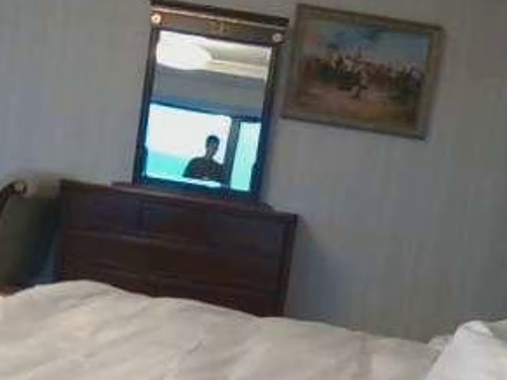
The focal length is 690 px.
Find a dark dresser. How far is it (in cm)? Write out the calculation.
Location: (155, 243)
Opposite edges: (61, 227), (290, 265)
Apparent span = √((290 - 61)² + (265 - 227)²) = 232 px
Actual span ≈ 113.0 cm
Depth = focal length × actual span / apparent span = 690 × 113.0 / 232 = 336.1 cm
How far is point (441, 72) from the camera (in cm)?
374.3
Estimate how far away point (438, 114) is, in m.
3.770
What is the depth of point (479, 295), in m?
3.884
